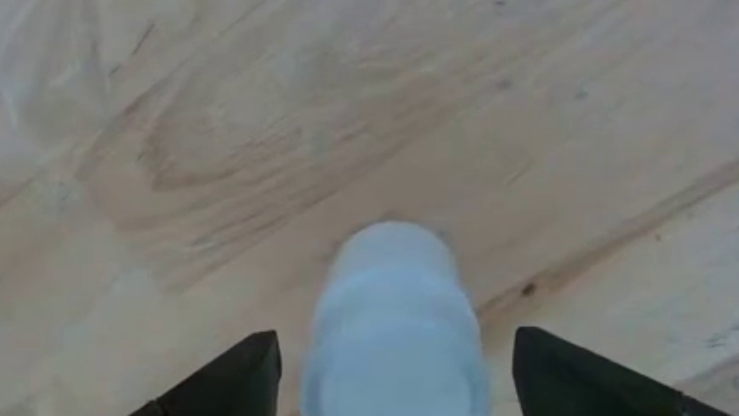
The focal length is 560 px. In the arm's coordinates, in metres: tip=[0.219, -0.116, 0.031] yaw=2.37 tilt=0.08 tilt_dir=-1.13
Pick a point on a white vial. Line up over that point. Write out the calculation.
White vial: at (392, 348)
Spot straight below the gripper: (398, 346)
Offset right in the picture ≈ -0.001 m
Offset up in the picture ≈ 0.007 m
Picture right, in the arm's axes = (cos(yaw), sin(yaw)) = (cos(2.37), sin(2.37)) = (-0.717, 0.697)
Picture up, in the arm's axes = (-sin(yaw), cos(yaw)) = (-0.697, -0.717)
Move = offset right * picture right + offset up * picture up = -0.001 * (-0.717, 0.697) + 0.007 * (-0.697, -0.717) = (-0.004, -0.006) m
New position = tip + move = (0.219, -0.116) + (-0.004, -0.006) = (0.215, -0.122) m
Length of the move = sqrt((-0.004)^2 + (-0.006)^2) = 0.007 m
Lined up already (within 0.02 m)? 0.007 < 0.02, so yes
